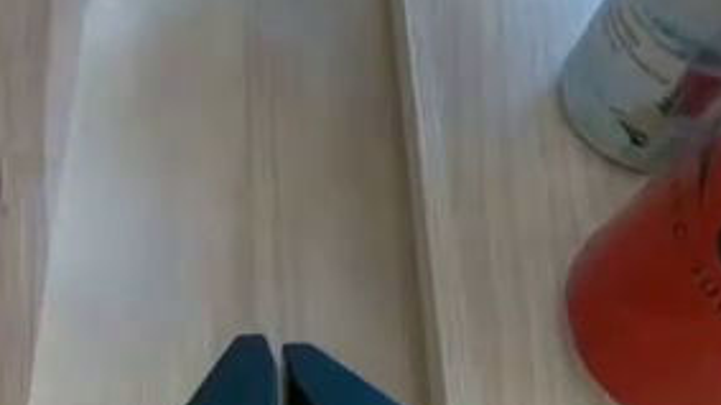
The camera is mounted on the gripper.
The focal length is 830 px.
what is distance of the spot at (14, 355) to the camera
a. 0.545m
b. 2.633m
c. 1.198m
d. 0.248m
d

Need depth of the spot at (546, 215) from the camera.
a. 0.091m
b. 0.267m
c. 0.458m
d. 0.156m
b

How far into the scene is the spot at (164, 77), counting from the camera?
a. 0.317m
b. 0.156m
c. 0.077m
a

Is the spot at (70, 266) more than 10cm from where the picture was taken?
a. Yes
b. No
a

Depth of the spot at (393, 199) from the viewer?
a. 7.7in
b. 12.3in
b

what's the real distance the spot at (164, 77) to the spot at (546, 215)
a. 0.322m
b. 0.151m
b

